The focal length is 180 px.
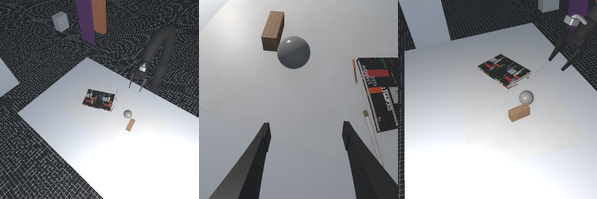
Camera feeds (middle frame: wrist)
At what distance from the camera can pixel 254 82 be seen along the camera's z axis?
29.7 centimetres

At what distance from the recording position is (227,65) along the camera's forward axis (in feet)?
1.011

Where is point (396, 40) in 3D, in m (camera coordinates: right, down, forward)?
(0.236, -0.142, 0.362)

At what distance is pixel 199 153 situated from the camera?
242mm

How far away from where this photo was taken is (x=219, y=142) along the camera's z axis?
25.3cm

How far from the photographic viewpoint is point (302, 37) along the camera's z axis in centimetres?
34.2

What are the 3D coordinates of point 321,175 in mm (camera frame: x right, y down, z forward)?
(34, 113, 242)

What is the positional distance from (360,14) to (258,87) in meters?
0.313

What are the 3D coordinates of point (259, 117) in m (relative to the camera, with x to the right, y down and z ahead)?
(-0.061, 0.029, 0.272)

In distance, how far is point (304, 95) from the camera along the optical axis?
291 millimetres

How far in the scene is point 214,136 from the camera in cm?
25.6

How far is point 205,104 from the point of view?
0.275 m

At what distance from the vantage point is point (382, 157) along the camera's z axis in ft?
0.835
